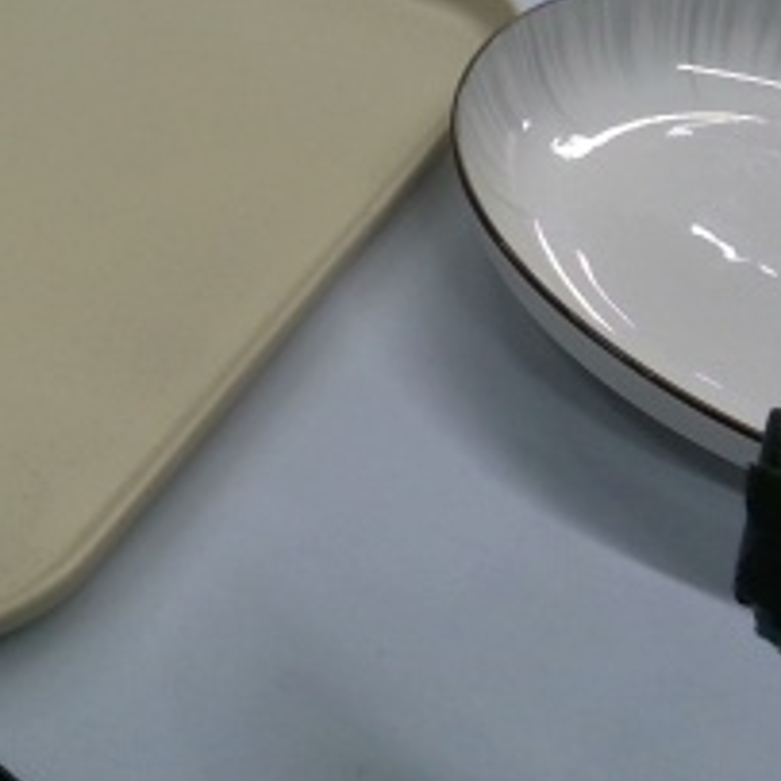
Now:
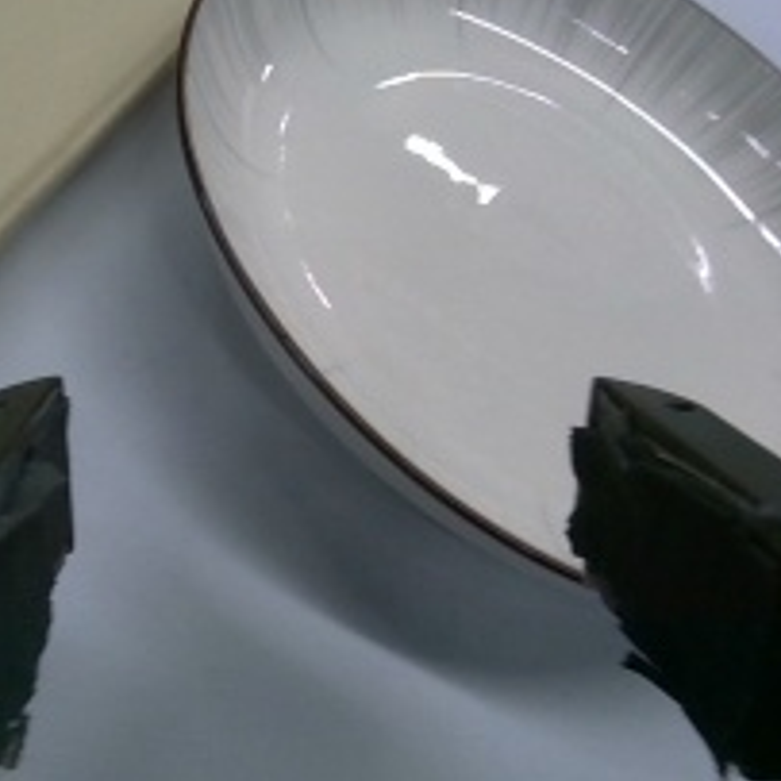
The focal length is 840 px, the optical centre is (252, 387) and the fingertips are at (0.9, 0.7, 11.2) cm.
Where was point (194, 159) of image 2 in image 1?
[478, 204]
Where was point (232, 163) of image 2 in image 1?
[506, 210]
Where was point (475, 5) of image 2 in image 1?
[705, 58]
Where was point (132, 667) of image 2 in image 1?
[462, 595]
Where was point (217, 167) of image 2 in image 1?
[497, 211]
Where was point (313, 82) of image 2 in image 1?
[562, 143]
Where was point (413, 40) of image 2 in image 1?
[649, 97]
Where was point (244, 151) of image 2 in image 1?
[514, 201]
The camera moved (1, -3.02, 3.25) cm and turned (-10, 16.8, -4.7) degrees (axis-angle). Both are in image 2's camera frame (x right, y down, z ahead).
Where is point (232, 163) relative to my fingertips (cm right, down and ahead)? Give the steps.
Match in image 1: (506, 210)
Lens distortion: small
Corrected for the turn = (506, 210) rotated by (10, -16.8, 4.7) degrees = (278, 73)
Parallax in y = 73 - 163 = -90 px
Pixels from centre = 73 - 387 = -314 px
Depth = (focal length * move down - pixels from centre * move ahead) / parallax = (840 * (-3.02) - (-314) * 3.25) / (-90) = (-2536.8 - (-1020.5)) / (-90) = -1516.3 / (-90) = 16.8 cm
Right of the camera = (x - centre x) * depth / focal length = (232 - 252) * 16.8 / 840 = -0.4 cm
Down from the camera = (y - centre y) * depth / focal length = (163 - 387) * 16.8 / 840 = -4.5 cm
From the fingertips = (right, down, depth) - fingertips = (-0.4, -4.5, 16.8) - (0.9, 0.7, 11.2) = (-1.3, -5.2, 5.6) cm
Between the fingers? no
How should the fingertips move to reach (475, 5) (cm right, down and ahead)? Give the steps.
Match in image 1: (705, 58)
Lens distortion: small
Corrected for the turn = (705, 58) rotated by (10, -16.8, 4.7) degrees = (475, -48)
Parallax in y = -48 - 5 = -53 px
Pixels from centre = -48 - 387 = -435 px
Depth = (focal length * move down - pixels from centre * move ahead) / parallax = (840 * (-3.02) - (-435) * 3.25) / (-53) = (-2536.8 - (-1413.75)) / (-53) = -1123.05 / (-53) = 21.2 cm
Right of the camera = (x - centre x) * depth / focal length = (475 - 252) * 21.2 / 840 = 5.6 cm
Down from the camera = (y - centre y) * depth / focal length = (5 - 387) * 21.2 / 840 = -9.6 cm
From the fingertips = (right, down, depth) - fingertips = (5.6, -9.6, 21.2) - (0.9, 0.7, 11.2) = (4.7, -10.3, 10.0) cm
Between the fingers? no
